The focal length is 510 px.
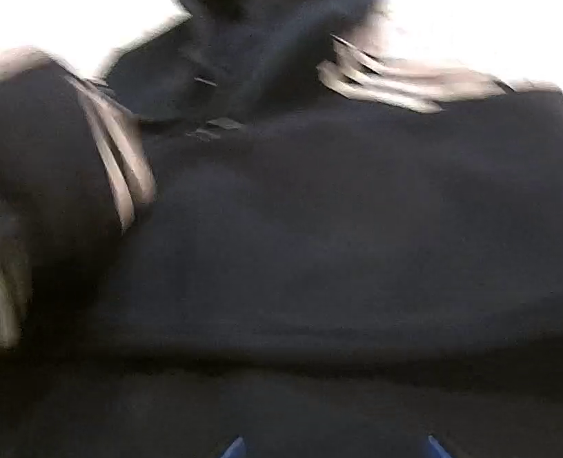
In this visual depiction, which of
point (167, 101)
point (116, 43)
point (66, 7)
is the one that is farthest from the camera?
point (66, 7)

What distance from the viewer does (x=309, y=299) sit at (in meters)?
0.235

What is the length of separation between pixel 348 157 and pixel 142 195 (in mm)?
120

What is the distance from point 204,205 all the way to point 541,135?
206 millimetres

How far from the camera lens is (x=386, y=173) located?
0.935 ft

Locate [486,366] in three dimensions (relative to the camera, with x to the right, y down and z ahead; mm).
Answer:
(85, 55, 194)

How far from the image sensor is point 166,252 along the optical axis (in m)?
0.269

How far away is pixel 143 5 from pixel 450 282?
47.9 centimetres

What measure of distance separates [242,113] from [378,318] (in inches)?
7.58

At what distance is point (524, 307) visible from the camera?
201 millimetres

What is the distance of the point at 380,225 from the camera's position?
0.259m

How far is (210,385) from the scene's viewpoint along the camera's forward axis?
0.221 metres

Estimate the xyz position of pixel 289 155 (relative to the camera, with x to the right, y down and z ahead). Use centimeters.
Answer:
(0.4, -4.4, 30.8)

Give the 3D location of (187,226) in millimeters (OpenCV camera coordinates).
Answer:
(-51, -2, 277)

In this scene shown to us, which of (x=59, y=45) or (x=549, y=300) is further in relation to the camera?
(x=59, y=45)

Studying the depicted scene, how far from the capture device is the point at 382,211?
266 millimetres

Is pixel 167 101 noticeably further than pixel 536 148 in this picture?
Yes

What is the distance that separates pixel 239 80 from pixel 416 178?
0.165 meters

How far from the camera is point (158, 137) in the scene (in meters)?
0.349

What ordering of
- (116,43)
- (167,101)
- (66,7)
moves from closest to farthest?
(167,101) → (116,43) → (66,7)

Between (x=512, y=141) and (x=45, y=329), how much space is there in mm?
286

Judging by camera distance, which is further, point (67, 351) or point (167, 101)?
point (167, 101)

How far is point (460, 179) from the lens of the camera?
273 millimetres
